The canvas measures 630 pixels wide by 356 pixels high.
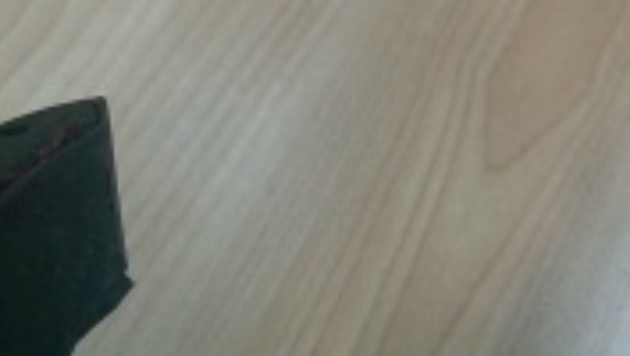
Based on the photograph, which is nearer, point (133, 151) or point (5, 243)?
point (5, 243)

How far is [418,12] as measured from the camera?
18.6 cm

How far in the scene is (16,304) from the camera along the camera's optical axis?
7.5cm

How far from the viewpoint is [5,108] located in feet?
0.590

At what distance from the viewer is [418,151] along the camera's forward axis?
0.169 metres

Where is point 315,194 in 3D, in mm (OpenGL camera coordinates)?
(1, -3, -166)

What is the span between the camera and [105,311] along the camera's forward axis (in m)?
0.091

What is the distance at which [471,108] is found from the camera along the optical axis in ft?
0.568

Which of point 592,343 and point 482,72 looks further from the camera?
point 482,72

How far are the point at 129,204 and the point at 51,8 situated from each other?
5.8 centimetres

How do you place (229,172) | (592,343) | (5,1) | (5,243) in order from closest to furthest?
1. (5,243)
2. (592,343)
3. (229,172)
4. (5,1)

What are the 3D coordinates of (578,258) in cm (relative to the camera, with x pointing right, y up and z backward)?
(5.5, -1.7, -15.6)

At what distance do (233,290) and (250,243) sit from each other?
10mm

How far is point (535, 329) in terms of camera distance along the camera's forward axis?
151 millimetres

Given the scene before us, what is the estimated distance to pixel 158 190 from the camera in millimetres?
169

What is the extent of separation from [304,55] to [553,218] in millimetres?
69

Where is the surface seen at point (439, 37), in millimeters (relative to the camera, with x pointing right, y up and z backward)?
(30, 34, -182)

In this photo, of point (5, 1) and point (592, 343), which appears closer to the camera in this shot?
point (592, 343)

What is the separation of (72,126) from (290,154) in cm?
8.9

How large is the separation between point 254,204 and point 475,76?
2.31 inches

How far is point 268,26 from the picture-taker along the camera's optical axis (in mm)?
186

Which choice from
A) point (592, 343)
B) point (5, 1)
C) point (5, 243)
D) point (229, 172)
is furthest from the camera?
point (5, 1)

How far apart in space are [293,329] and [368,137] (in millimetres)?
45
